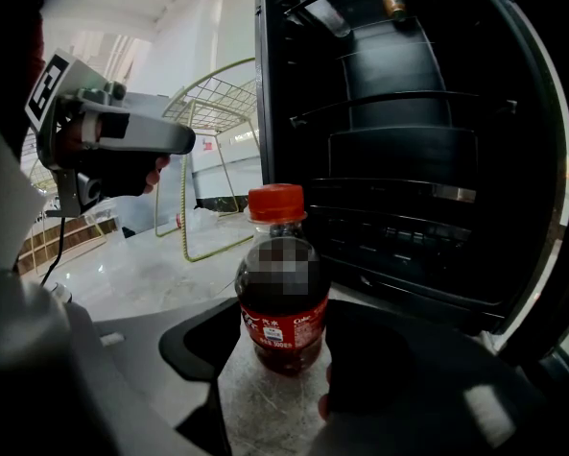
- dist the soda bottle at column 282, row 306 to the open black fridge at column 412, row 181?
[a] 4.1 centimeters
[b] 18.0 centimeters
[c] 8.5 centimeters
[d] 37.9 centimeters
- b
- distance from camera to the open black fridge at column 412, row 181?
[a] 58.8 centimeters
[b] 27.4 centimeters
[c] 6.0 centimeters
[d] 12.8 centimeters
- d
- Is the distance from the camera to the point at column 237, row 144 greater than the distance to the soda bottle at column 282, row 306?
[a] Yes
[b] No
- a
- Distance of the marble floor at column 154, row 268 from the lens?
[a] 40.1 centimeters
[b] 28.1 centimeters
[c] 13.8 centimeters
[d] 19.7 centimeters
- b
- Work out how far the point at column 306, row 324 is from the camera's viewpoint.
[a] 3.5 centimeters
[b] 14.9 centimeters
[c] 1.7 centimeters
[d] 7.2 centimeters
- d
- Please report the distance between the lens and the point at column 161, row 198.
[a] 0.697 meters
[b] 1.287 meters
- a
